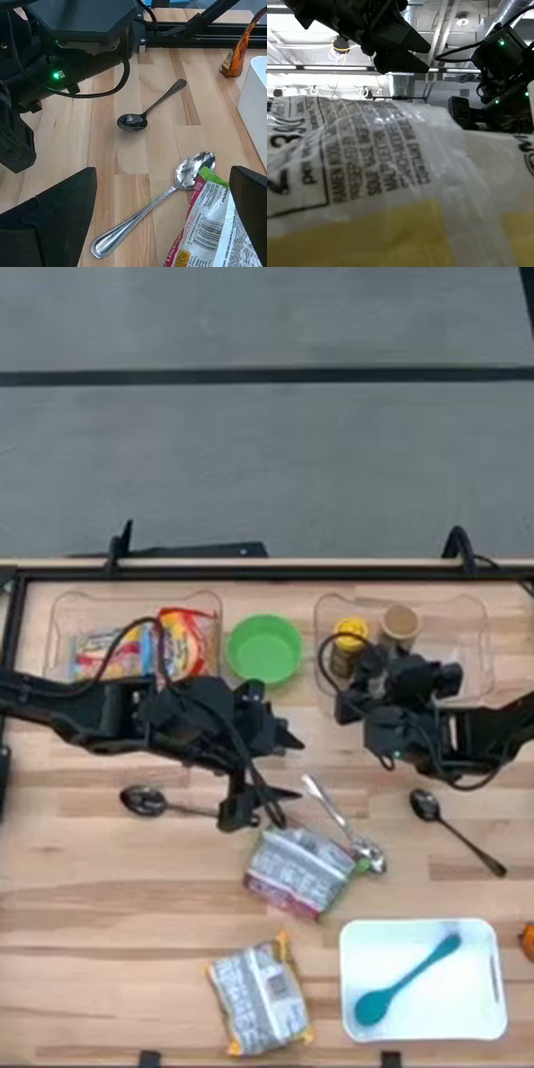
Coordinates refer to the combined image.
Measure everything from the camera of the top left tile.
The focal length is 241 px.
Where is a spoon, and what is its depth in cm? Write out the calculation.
Location: (155, 200)
Opposite edges: (92, 253), (212, 153)
Apparent size = sqrt((212 - 92)^2 + (253 - 153)^2) = 156 px
True size ≈ 18.0 cm
Distance from the camera = focal length * true size / apparent size = 241 * 18.0 / 156 = 27.8 cm
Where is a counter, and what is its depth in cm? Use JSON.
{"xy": [151, 81], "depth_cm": 42.5}
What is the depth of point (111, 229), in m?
0.259
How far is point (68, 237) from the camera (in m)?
0.076
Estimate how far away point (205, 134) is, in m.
0.355
